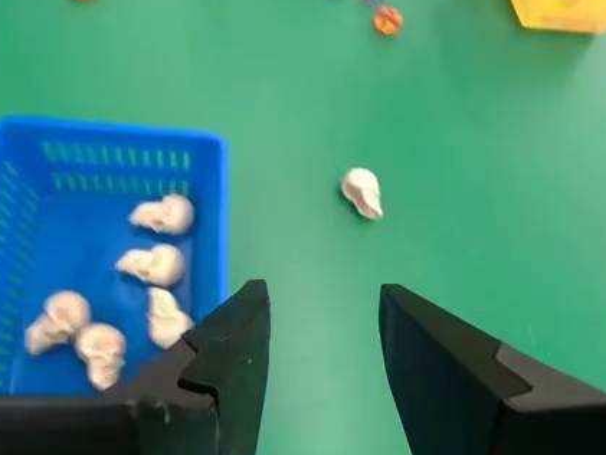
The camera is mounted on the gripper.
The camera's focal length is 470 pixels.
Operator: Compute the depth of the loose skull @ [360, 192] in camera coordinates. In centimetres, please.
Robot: roughly 29.6 centimetres
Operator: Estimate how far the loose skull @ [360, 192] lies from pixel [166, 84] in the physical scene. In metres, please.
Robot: roughly 0.151 metres
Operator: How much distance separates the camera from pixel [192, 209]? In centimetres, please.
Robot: roughly 26.3 centimetres
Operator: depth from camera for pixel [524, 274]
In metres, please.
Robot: roughly 0.322 metres
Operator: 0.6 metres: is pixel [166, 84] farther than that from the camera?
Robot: no
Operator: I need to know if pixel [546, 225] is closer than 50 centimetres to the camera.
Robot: yes
